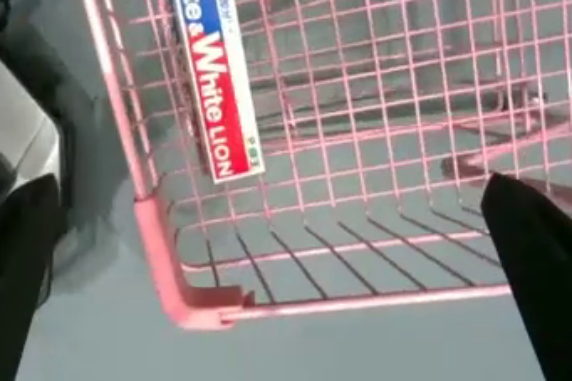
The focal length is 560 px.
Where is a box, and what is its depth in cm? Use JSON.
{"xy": [203, 47], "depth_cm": 33.9}
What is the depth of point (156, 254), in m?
0.308
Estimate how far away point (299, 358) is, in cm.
110.0
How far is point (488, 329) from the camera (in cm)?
106.3
